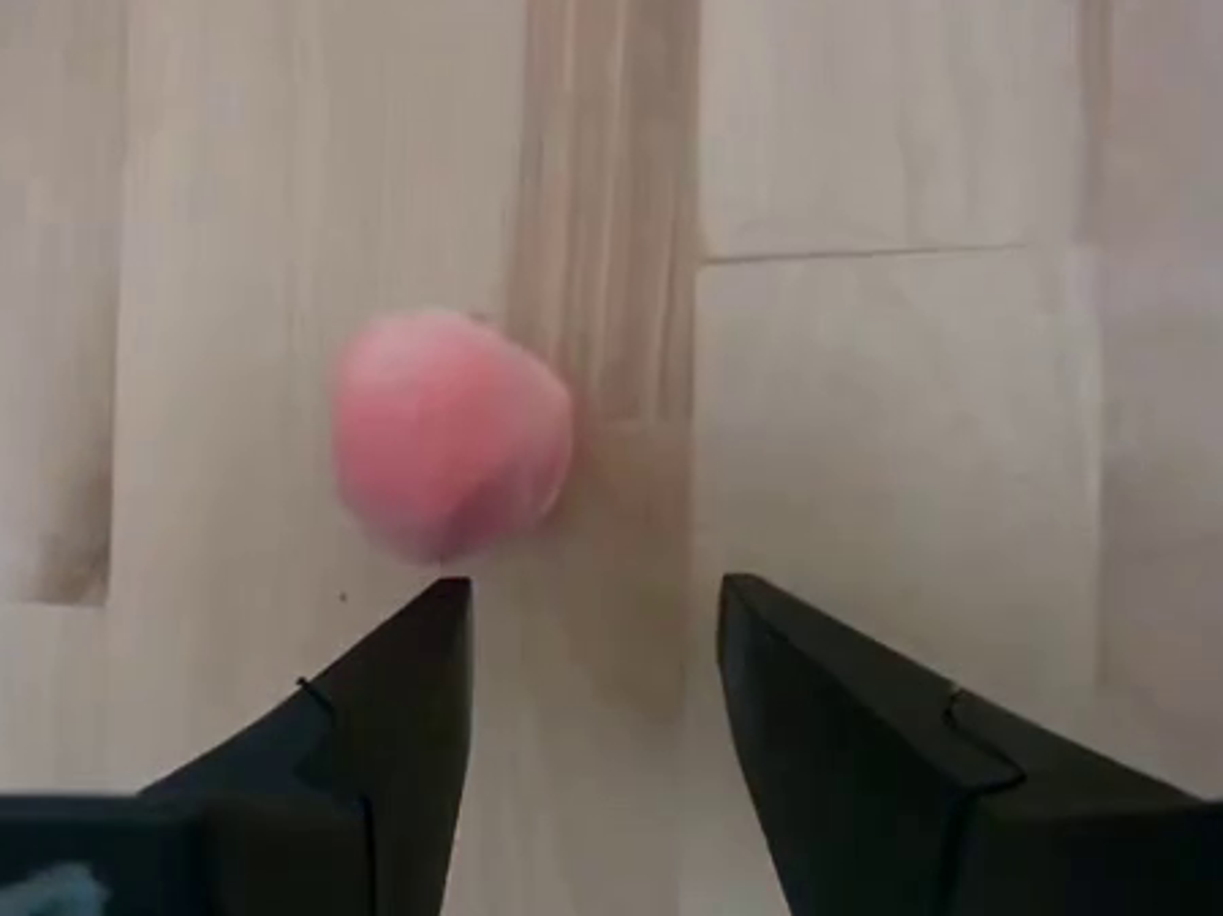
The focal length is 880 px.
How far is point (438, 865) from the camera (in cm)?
8.3
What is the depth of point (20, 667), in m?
0.152
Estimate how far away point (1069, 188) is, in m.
0.104
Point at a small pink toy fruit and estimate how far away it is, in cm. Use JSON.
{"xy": [449, 433], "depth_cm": 11.2}
